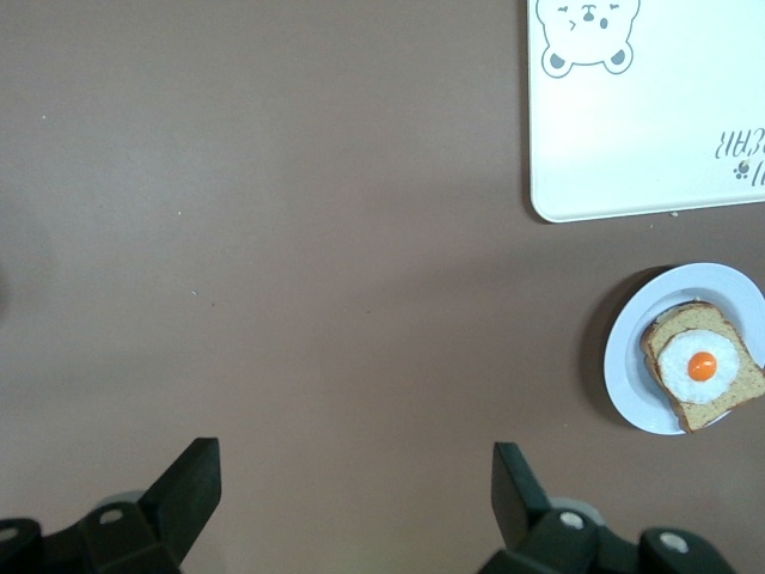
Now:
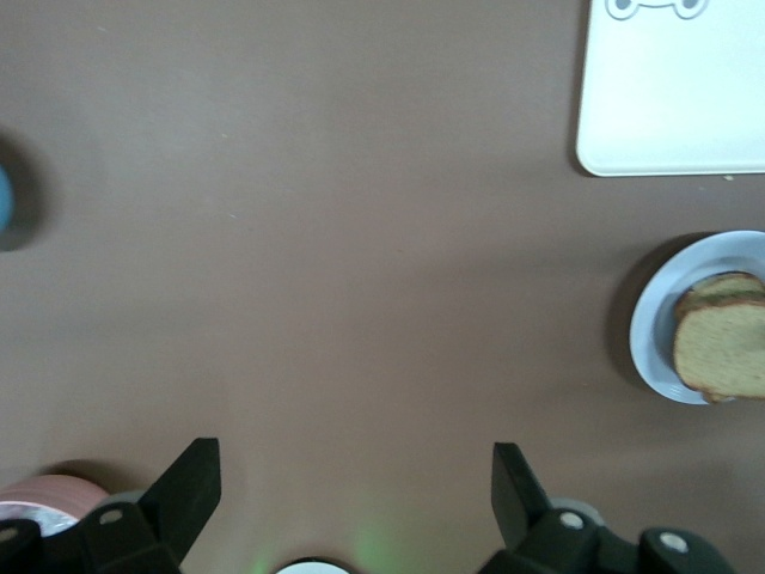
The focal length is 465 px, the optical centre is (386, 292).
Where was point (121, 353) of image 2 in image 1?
[81, 446]
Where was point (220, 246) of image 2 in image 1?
[182, 324]
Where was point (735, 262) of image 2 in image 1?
[693, 293]
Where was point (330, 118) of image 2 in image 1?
[287, 188]
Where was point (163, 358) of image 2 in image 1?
[127, 446]
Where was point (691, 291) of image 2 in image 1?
[655, 323]
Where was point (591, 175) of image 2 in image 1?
[547, 222]
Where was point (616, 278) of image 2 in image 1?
[583, 318]
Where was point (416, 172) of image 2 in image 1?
[377, 233]
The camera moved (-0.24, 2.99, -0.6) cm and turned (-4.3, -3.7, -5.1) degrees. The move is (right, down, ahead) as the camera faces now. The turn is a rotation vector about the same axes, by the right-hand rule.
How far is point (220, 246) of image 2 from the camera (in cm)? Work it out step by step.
In image 1: (182, 324)
Lens distortion: small
With the camera's turn undone = (182, 324) rotated by (4.3, 3.7, 5.1) degrees = (217, 272)
Disparity in y = 272 - 246 = 26 px
Pixels from centre = 272 - 292 = -20 px
Depth = (focal length * move down - pixels from centre * move ahead) / disparity = (465 * 2.99 - (-20) * (-0.6)) / 26 = (1390.35 - 12) / 26 = 1378.35 / 26 = 53.0 cm
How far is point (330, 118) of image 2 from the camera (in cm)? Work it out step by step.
In image 1: (287, 188)
Lens distortion: small
With the camera's turn undone = (287, 188) rotated by (4.3, 3.7, 5.1) degrees = (328, 145)
Disparity in y = 145 - 118 = 27 px
Pixels from centre = 145 - 292 = -147 px
Depth = (focal length * move down - pixels from centre * move ahead) / disparity = (465 * 2.99 - (-147) * (-0.6)) / 27 = (1390.35 - 88.2) / 27 = 1302.15 / 27 = 48.2 cm
